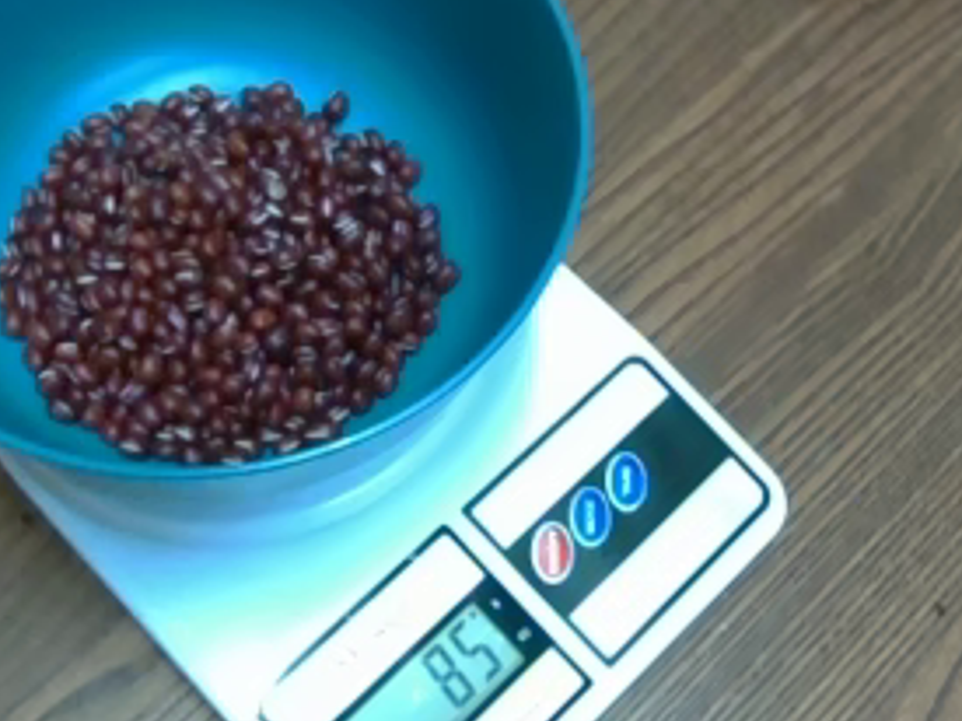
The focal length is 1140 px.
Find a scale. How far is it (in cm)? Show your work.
Position in the image: (418, 596)
Edges: (193, 685), (617, 314)
Size in pixels = sqrt((617 - 193)^2 + (685 - 314)^2) = 563 px
Physical size: about 15.1 cm
Distance = focal length * physical size / size in pixels = 1140 * 15.1 / 563 = 30.6 cm
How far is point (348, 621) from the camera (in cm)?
28.6
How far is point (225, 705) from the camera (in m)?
0.279
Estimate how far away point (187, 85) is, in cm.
31.3
